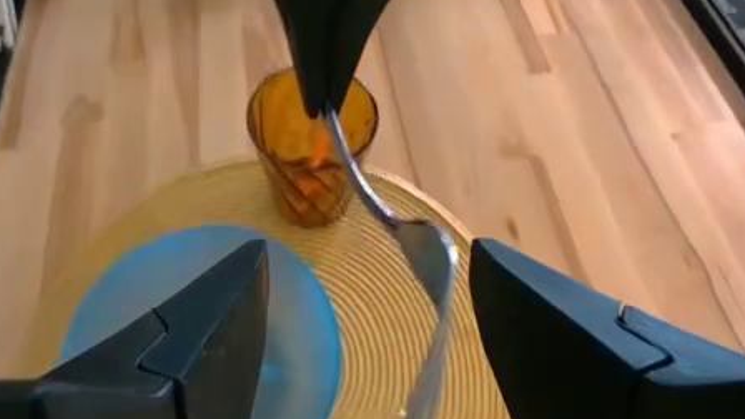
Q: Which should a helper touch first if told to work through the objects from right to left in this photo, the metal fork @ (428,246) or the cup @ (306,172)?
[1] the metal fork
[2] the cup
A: [1]
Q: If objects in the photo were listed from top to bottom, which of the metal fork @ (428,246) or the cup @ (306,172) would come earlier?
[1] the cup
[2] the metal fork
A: [1]
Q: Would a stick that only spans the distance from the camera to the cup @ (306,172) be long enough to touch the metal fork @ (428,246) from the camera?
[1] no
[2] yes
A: [2]
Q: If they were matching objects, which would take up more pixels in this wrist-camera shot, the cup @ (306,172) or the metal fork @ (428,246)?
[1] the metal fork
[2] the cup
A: [1]
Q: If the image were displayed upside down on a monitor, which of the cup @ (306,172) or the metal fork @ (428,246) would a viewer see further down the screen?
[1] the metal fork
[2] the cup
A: [2]
